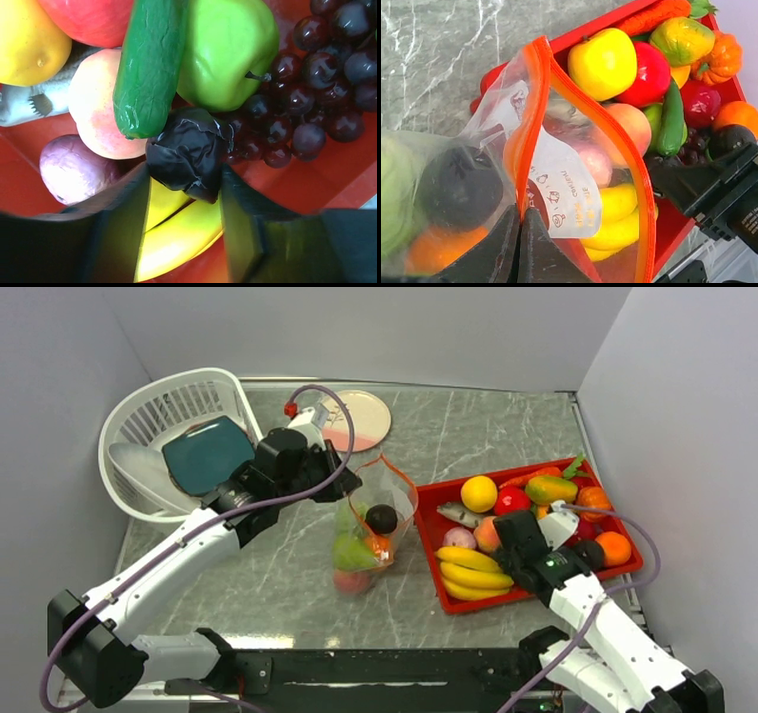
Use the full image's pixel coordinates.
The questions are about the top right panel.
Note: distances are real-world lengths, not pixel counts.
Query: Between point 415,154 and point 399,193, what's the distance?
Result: About 3.3 cm
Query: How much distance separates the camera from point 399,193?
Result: About 25.6 cm
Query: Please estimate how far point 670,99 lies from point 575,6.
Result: About 18.5 cm
